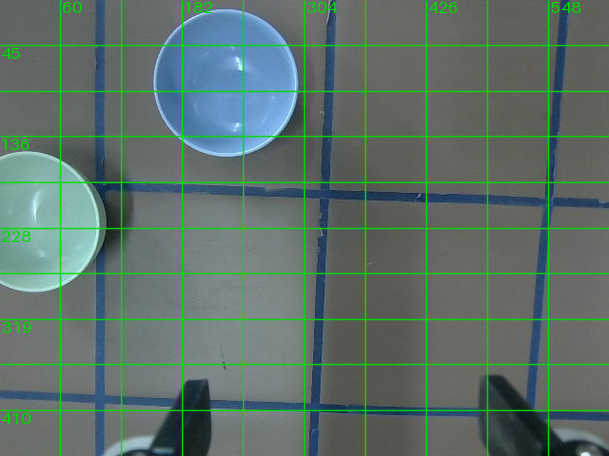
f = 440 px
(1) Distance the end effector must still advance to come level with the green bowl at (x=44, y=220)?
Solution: 314 mm
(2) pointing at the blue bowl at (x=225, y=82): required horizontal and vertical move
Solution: left 99 mm, then up 176 mm
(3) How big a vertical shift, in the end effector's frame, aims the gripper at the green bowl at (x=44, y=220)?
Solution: up 32 mm
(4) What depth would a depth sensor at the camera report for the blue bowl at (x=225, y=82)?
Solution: 456 mm
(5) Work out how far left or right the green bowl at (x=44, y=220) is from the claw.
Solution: left 296 mm
